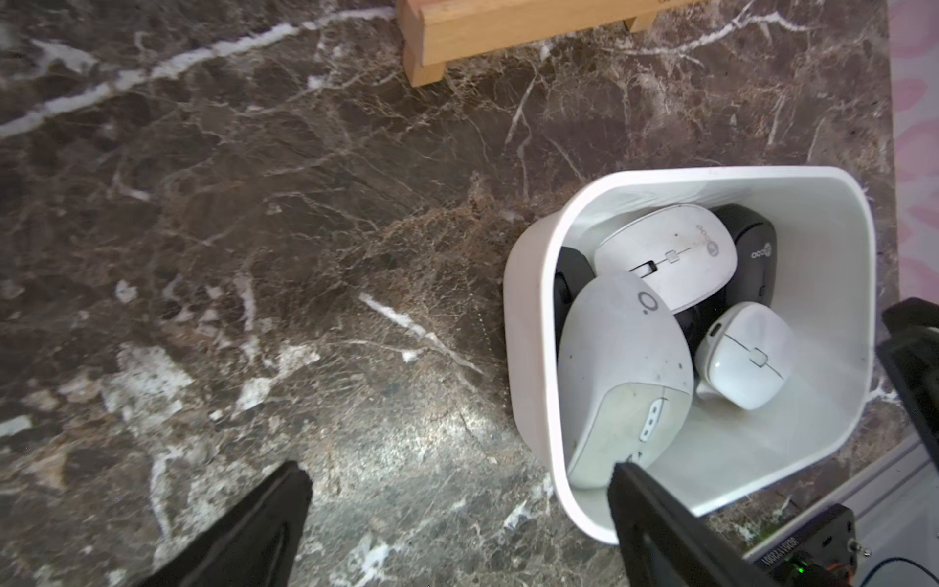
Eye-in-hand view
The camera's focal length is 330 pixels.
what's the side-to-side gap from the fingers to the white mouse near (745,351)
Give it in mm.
From here, 178 millimeters to the right.
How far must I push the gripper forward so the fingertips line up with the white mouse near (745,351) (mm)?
The white mouse near (745,351): 104 millimeters.
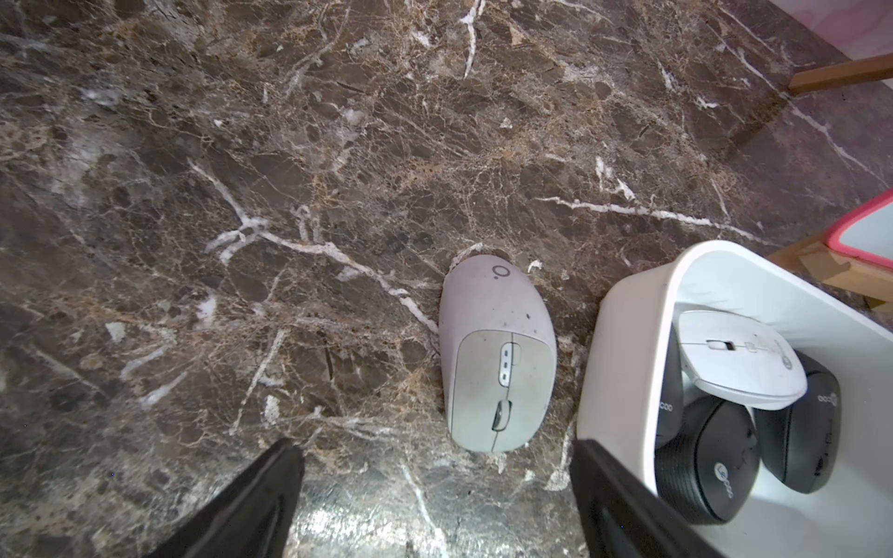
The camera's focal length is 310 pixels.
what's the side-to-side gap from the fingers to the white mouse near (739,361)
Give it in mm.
From here, 204 millimeters to the right.
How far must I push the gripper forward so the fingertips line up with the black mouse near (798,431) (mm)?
The black mouse near (798,431): 91 millimeters.
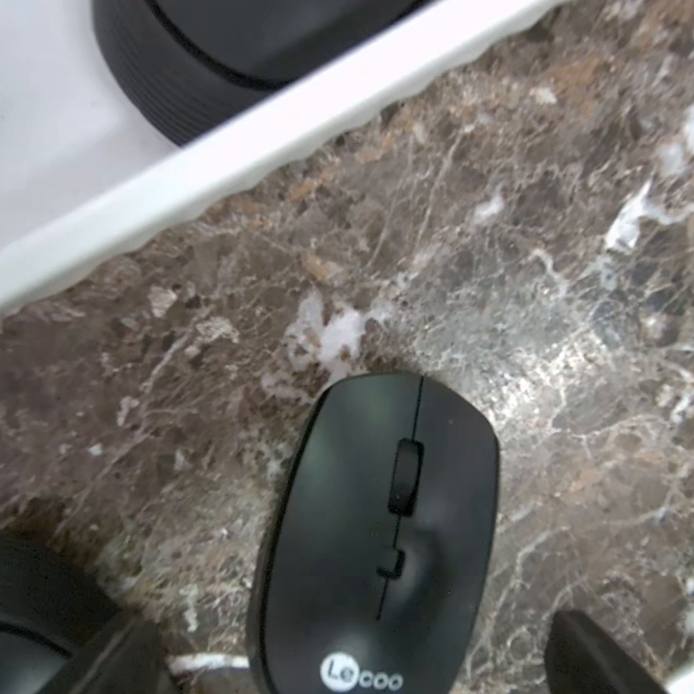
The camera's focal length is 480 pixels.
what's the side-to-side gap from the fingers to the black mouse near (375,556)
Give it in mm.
From here, 6 millimeters to the right.
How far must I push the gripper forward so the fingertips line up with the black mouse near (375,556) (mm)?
The black mouse near (375,556): 22 millimeters.
